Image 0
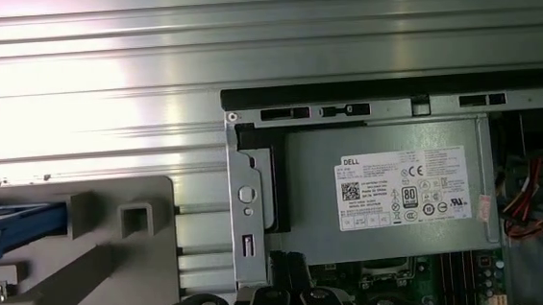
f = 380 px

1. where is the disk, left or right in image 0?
Left
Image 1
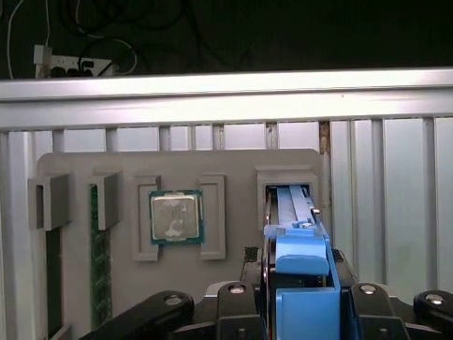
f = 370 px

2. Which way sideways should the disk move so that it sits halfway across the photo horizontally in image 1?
Left
